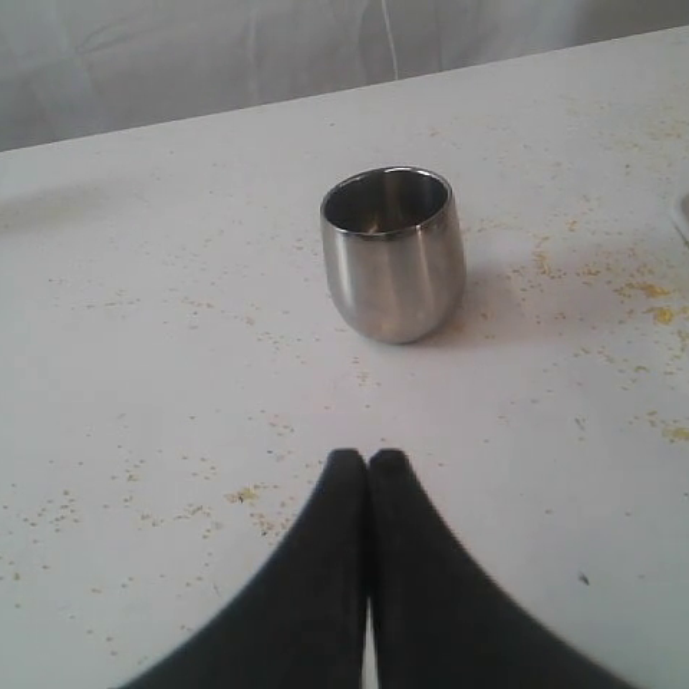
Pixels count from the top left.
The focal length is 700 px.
**Question:** Does the small steel cup @ x=389, y=218 have a width larger than 100 mm? True or false?
**Answer:** false

**Question:** Need depth of the small steel cup @ x=389, y=218 from the camera. [millimeters] No need to be exact. Digits only.
**Answer:** 391

